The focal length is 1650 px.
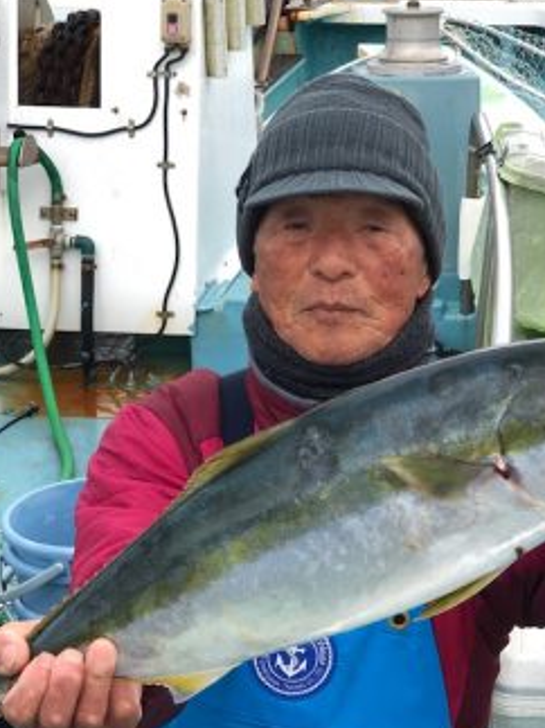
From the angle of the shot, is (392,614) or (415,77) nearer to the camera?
(392,614)

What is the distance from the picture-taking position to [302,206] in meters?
2.16

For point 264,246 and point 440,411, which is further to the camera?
point 264,246

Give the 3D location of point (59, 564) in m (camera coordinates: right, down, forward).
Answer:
(-0.50, 0.47, 3.91)

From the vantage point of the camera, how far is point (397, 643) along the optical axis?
211cm

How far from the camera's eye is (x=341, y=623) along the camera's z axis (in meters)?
1.74

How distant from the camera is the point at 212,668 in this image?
1823 mm

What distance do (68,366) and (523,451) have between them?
5451 millimetres

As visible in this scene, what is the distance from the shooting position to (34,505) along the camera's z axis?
4.39m

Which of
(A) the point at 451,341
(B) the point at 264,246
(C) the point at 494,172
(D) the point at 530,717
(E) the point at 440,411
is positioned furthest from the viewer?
(A) the point at 451,341

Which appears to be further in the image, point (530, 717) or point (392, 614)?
point (530, 717)

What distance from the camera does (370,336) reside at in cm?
214

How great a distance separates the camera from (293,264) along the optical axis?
2151 millimetres

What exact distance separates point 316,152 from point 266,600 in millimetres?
649

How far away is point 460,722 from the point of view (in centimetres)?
217

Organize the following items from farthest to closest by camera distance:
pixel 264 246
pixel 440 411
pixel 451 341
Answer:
pixel 451 341, pixel 264 246, pixel 440 411

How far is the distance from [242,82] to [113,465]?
5505 millimetres

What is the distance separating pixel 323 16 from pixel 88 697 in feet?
31.2

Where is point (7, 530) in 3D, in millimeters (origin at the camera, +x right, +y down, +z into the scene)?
(-673, 424, 4194)

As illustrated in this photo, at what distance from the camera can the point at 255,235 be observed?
7.30ft

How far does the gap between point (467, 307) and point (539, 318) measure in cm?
172

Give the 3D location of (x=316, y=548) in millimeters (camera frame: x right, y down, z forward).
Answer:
(47, 197, 1757)

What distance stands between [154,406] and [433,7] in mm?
4822
